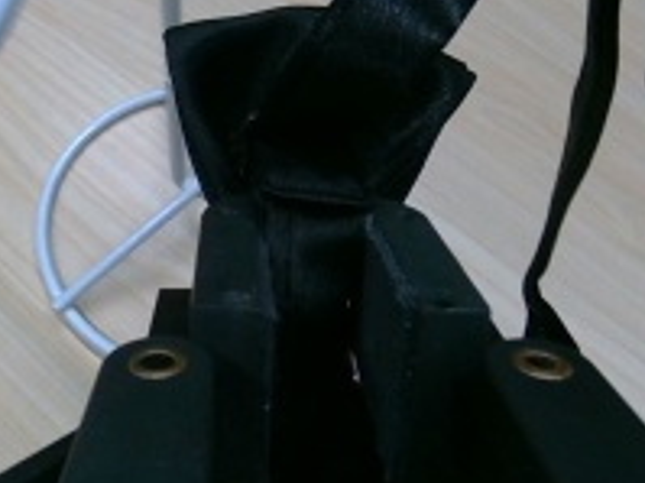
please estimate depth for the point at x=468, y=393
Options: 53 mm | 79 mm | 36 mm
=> 79 mm
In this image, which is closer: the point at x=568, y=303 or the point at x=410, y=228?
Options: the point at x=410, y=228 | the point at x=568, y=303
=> the point at x=410, y=228
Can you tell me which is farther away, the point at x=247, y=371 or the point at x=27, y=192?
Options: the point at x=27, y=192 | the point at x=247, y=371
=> the point at x=27, y=192
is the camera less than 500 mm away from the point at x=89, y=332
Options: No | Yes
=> Yes
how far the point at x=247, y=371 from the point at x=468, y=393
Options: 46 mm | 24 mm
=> 24 mm
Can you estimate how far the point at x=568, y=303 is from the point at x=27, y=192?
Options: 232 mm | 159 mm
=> 232 mm
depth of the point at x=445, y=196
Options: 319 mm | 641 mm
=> 319 mm
